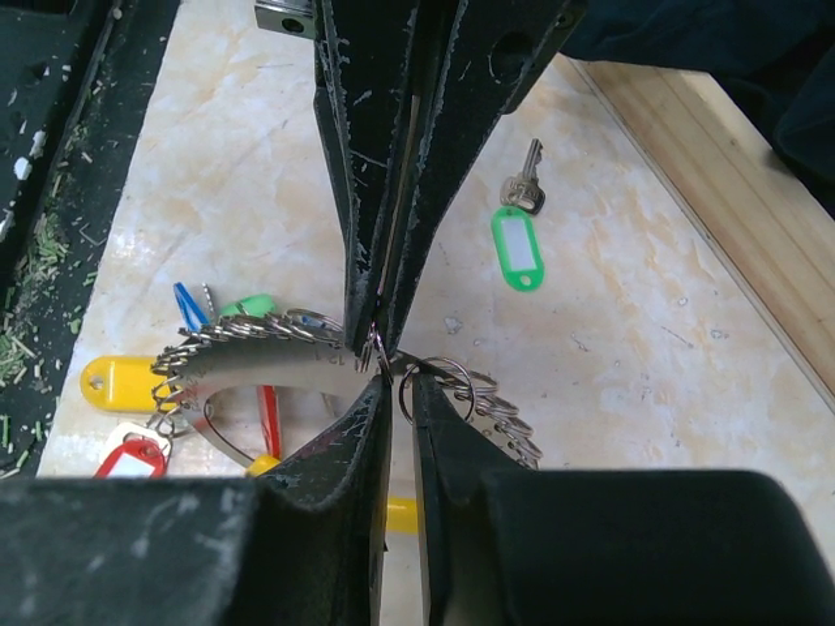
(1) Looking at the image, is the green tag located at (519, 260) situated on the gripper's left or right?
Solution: Right.
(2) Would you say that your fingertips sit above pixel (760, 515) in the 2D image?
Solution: Yes.
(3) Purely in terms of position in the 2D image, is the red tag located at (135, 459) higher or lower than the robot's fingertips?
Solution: Lower.
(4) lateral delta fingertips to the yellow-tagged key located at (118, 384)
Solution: 12cm left.
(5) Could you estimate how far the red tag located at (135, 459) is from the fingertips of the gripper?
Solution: 13cm.
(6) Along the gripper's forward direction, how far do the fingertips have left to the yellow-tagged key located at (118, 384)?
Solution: 3cm.
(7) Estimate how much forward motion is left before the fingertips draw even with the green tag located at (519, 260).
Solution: 11cm.
